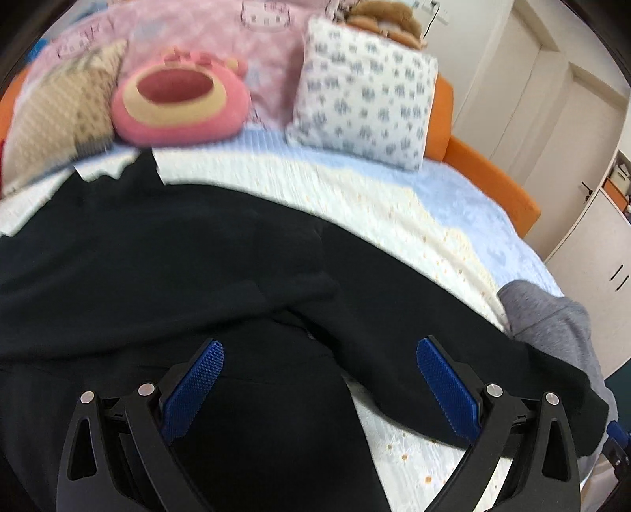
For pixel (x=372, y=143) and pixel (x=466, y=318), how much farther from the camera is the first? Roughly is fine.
Approximately 31 centimeters.
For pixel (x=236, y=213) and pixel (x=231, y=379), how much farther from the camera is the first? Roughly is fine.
Approximately 10 centimeters.
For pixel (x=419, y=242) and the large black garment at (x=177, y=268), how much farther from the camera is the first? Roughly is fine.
Approximately 15 centimeters.
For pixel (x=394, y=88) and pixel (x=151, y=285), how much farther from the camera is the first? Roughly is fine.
Approximately 29 centimeters.
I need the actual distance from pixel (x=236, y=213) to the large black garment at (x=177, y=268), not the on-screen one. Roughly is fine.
Approximately 9 centimeters.
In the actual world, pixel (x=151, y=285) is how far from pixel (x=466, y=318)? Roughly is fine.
Approximately 28 centimeters.
